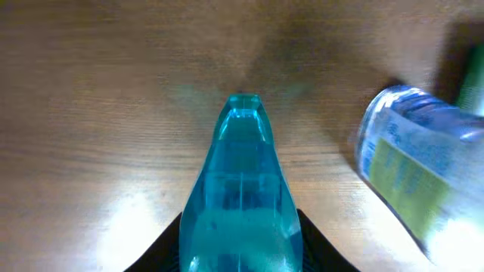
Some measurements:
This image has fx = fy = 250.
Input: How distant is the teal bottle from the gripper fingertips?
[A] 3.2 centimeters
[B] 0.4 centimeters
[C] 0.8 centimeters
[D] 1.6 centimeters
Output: [A]
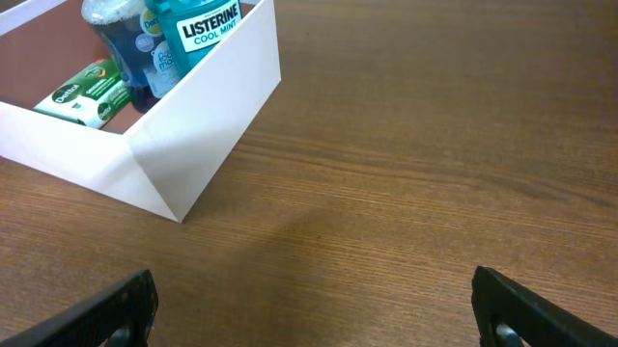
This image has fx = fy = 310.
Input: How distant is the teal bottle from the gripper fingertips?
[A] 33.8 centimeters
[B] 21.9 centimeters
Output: [B]
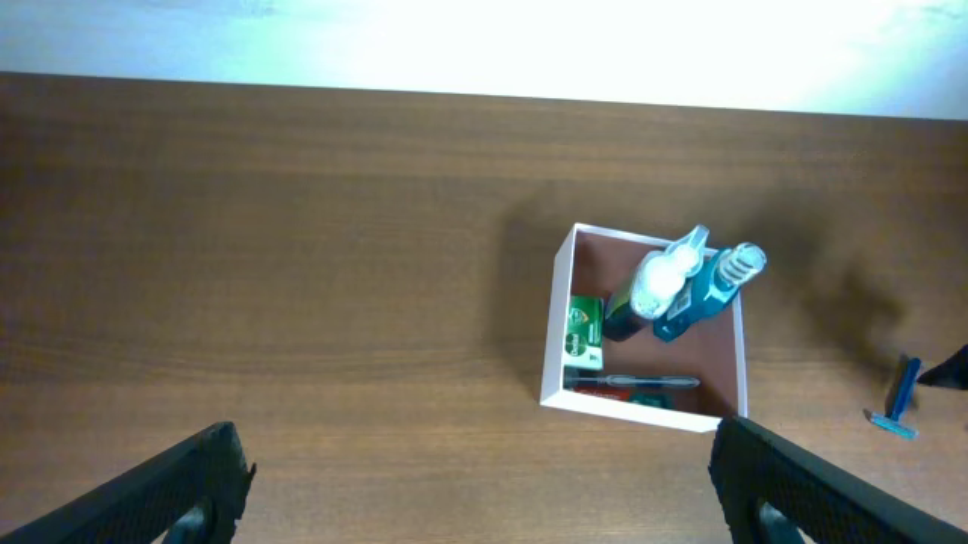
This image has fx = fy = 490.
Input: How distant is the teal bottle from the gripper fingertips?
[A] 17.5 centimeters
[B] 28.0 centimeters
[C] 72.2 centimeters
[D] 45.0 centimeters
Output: [D]
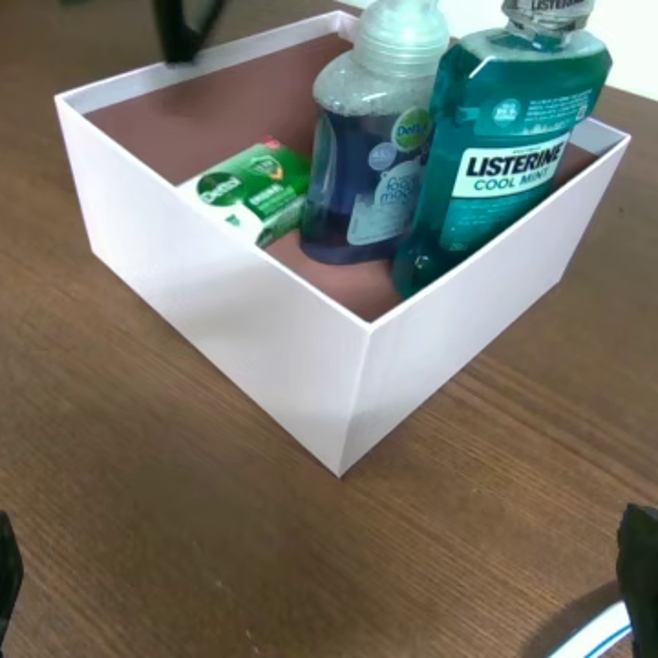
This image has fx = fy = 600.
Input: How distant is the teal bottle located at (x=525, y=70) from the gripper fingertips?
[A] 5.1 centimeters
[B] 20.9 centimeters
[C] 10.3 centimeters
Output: [B]
